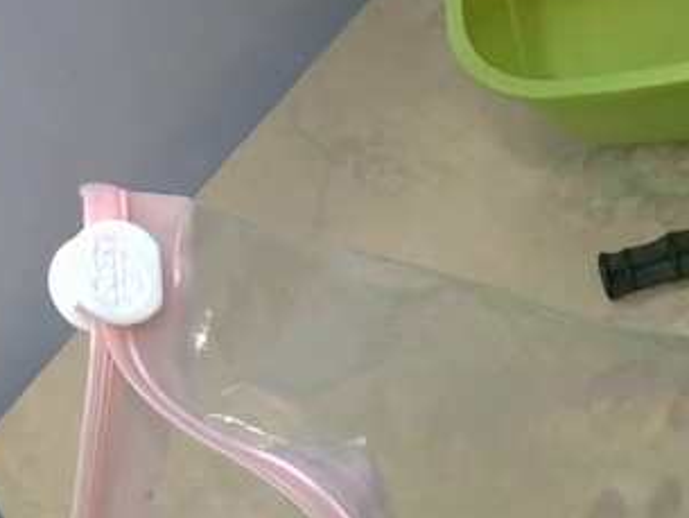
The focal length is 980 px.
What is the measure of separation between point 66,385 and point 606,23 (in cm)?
37.0

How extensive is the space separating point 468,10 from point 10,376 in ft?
1.236

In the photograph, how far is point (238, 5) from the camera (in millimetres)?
600

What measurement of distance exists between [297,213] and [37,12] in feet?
0.564

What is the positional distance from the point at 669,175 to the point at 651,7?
0.320 feet

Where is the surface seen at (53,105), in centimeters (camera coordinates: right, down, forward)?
(-16.2, -8.5, 56.9)

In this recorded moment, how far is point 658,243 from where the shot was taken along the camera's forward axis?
42.5 cm

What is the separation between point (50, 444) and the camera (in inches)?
22.84

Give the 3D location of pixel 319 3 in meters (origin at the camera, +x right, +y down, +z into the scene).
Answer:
(-0.014, -0.157, 0.627)

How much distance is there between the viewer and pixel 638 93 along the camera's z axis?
388 mm

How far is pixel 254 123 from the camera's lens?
646 millimetres

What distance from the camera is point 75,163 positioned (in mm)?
594

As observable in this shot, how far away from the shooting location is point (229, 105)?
629mm

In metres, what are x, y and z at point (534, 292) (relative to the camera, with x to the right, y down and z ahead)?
(0.089, 0.016, 0.456)

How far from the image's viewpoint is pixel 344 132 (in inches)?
22.40

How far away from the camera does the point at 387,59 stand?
578mm
